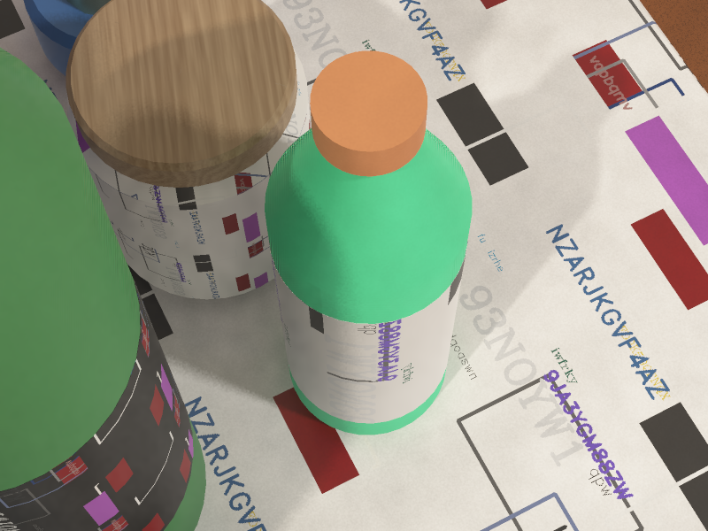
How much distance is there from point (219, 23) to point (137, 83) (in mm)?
35

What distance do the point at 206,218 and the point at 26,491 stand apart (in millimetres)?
139

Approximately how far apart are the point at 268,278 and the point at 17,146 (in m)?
0.255

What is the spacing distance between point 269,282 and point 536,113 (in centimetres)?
13.5

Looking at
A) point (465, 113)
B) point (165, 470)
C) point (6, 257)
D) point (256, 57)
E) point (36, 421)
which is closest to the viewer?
point (6, 257)

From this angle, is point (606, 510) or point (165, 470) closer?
point (165, 470)

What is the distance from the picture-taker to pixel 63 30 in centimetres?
52.4

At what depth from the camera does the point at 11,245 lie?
253mm

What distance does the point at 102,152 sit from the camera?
0.425 metres

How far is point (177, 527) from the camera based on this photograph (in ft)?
1.472

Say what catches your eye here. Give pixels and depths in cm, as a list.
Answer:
- bottle (368, 247): 35.6 cm

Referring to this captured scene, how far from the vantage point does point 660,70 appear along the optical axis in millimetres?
555

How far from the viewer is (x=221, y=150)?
419 mm

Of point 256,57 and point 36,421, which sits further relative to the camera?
point 256,57

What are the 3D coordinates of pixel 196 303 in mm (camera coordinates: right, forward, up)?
(-62, 512, -15)

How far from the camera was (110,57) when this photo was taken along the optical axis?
43.4 centimetres

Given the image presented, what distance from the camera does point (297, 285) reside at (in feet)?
1.249

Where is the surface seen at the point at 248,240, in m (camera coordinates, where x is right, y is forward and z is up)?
(-0.038, 0.468, 0.009)
